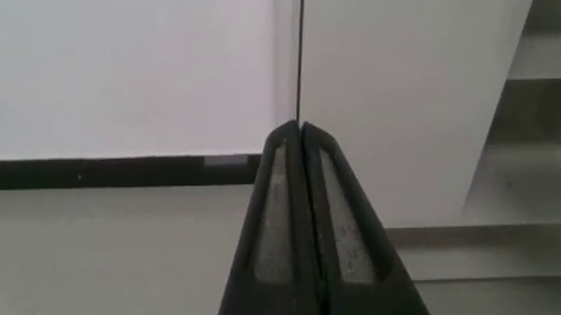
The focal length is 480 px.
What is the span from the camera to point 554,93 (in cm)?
78.6

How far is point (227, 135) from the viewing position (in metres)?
0.81

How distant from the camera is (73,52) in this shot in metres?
0.71

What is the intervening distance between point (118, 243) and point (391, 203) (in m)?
0.44

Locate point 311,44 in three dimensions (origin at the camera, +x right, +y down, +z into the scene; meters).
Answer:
(0.030, -0.114, 0.476)

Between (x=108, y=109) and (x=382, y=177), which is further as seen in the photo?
(x=108, y=109)

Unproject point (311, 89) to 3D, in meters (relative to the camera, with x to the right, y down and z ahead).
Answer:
(0.032, -0.073, 0.507)

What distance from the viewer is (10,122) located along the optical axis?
768 millimetres

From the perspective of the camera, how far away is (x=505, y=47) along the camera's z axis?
50.1cm

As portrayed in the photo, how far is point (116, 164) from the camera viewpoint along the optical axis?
2.677 feet

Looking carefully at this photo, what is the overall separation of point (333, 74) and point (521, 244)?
0.51 metres

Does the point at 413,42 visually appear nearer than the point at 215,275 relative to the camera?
Yes

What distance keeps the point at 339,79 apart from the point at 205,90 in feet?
1.05

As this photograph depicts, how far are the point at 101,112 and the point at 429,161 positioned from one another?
0.52m

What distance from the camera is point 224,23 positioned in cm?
70.8

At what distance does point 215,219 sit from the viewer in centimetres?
80.3

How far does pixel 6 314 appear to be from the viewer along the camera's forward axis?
0.67 metres

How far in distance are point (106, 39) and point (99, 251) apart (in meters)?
0.34

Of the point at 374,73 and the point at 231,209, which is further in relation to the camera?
the point at 231,209

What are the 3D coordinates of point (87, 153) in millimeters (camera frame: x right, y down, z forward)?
(-337, -8, 809)

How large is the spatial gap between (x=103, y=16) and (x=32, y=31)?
11.2 cm
